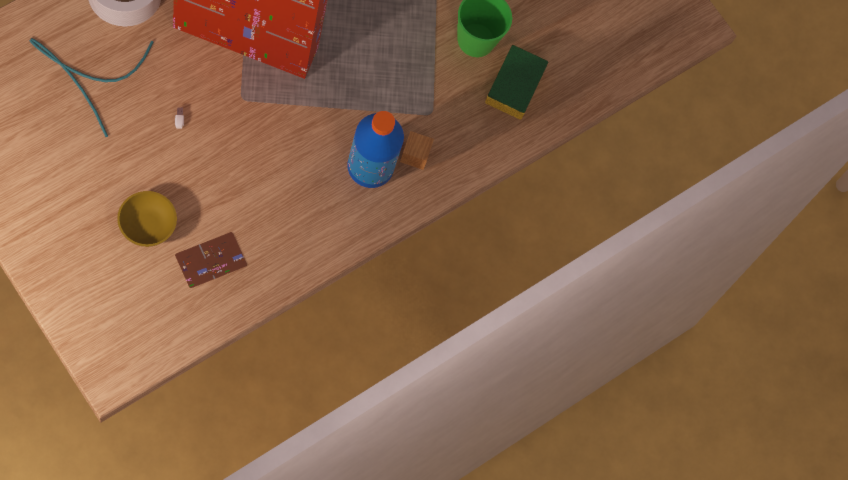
Measured end to end, the card is approximately 0.08 meters.
A gripper closing on the bowl needs an opening of about 0.08 meters.
The card is roughly 0.05 meters across.
The cube at <417, 150> has a depth from the camera of 2.66 meters.
